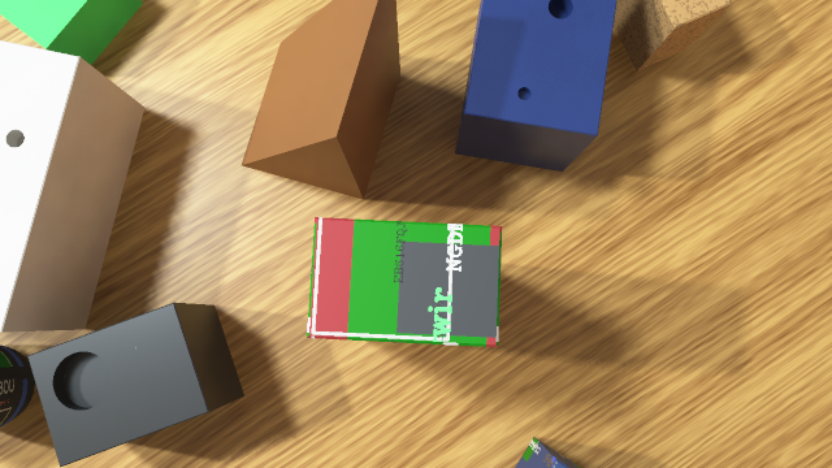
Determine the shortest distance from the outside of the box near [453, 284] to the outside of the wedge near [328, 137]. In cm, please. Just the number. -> 3
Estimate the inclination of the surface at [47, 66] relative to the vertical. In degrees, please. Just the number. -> 90
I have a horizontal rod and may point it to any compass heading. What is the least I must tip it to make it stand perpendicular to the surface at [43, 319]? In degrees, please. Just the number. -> 0
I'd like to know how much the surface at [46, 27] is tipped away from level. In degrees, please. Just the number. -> 0
